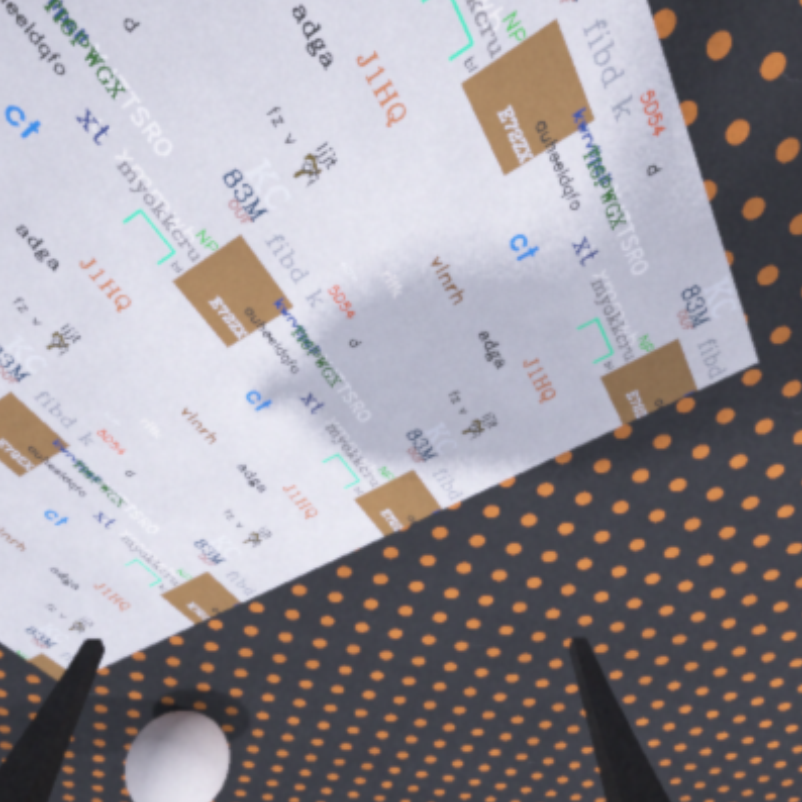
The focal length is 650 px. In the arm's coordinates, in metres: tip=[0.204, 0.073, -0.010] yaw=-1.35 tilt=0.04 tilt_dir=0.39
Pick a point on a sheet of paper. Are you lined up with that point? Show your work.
Sheet of paper: pixel (237, 239)
Spot straight below the gripper: (355, 438)
Offset right in the picture ≈ -0.030 m
Offset up in the picture ≈ 0.062 m
Picture right, in the arm's axes = (cos(yaw), sin(yaw)) = (cos(-1.35), sin(-1.35)) = (0.219, -0.976)
Picture up, in the arm's axes = (-sin(yaw), cos(yaw)) = (0.976, 0.219)
Move = offset right × picture right + offset up × picture up = -0.030 × (0.219, -0.976) + 0.062 × (0.976, 0.219) = (0.054, 0.043) m
Goal = tip + move = (0.204, 0.073) + (0.054, 0.043) = (0.258, 0.116) m
Length of the move = √(0.054² + 0.043²) = 0.069 m
Lined up (within 0.02 m)? 0.069 ≥ 0.02, so no
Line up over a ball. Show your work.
Ball: pixel (176, 764)
Spot straight below the gripper: (355, 438)
Offset right in the picture ≈ -0.075 m
Offset up in the picture ≈ -0.138 m
Picture right, in the arm's axes = (cos(yaw), sin(yaw)) = (cos(-1.35), sin(-1.35)) = (0.219, -0.976)
Picture up, in the arm's axes = (-sin(yaw), cos(yaw)) = (0.976, 0.219)
Move = offset right × picture right + offset up × picture up = -0.075 × (0.219, -0.976) + (-0.138) × (0.976, 0.219) = (-0.151, 0.043) m
Goal = tip + move = (0.204, 0.073) + (-0.151, 0.043) = (0.053, 0.116) m
Length of the move = √((-0.151)² + 0.043²) = 0.157 m
Lined up before moving (within 0.02 m)? 0.157 ≥ 0.02, so no
